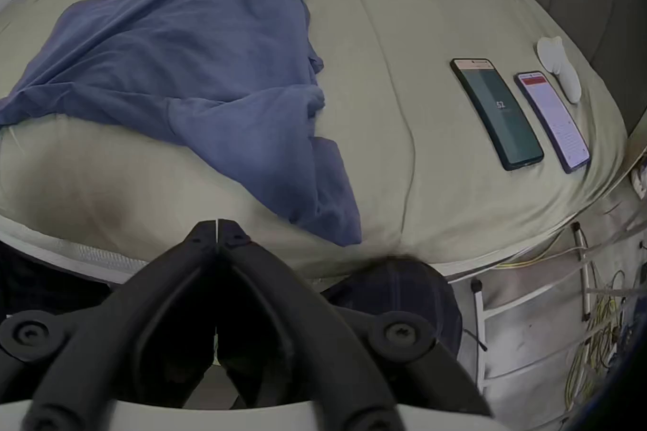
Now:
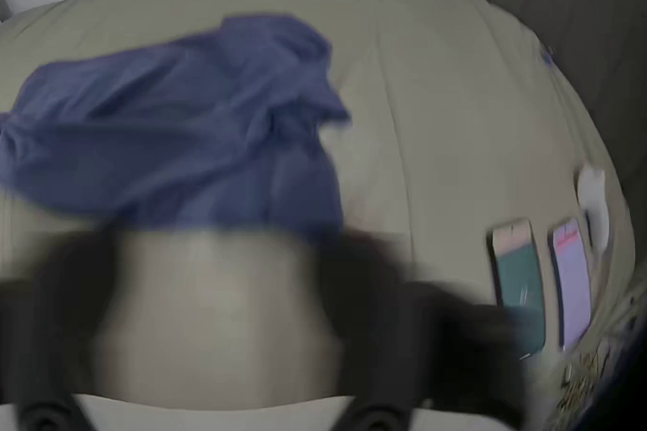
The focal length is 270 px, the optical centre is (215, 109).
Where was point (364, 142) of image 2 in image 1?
[337, 12]
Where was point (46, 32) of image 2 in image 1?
out of view
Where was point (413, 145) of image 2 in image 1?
[376, 13]
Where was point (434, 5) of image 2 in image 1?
out of view
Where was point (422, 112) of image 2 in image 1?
out of view
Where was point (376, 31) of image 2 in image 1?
out of view
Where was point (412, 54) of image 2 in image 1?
out of view
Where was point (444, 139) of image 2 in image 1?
[402, 11]
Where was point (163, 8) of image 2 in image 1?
out of view
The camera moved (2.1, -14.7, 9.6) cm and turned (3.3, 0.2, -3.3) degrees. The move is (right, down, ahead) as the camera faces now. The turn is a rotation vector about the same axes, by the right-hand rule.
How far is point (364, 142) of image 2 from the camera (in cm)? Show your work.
Match in image 1: (337, 12)
Lens distortion: too large to triangulate
Depth ~ 26.6 cm
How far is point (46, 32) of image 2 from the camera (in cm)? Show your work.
Match in image 1: out of view, so can't triangulate
Depth ~ 71.7 cm
